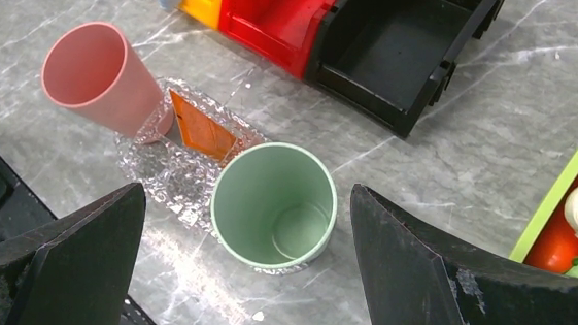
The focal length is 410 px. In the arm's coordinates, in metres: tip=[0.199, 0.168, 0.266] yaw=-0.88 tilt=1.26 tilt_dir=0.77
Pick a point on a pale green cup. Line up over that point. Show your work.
Pale green cup: at (274, 202)
Spot straight below the gripper: (326, 261)
Gap right in the picture: about -0.040 m
Gap up in the picture: about 0.051 m
Picture right, in the arm's axes = (cos(yaw), sin(yaw)) = (cos(-0.88), sin(-0.88)) = (0.637, -0.771)
Picture up, in the arm's axes = (-sin(yaw), cos(yaw)) = (0.771, 0.637)
Move = gap right * picture right + gap up * picture up = -0.040 * (0.637, -0.771) + 0.051 * (0.771, 0.637) = (0.014, 0.063) m
New position = tip + move = (0.199, 0.168) + (0.014, 0.063) = (0.213, 0.231) m
Distance to move = sqrt(0.014^2 + 0.063^2) = 0.065 m
Lined up already (within 0.02 m)? 0.065 >= 0.02, so no
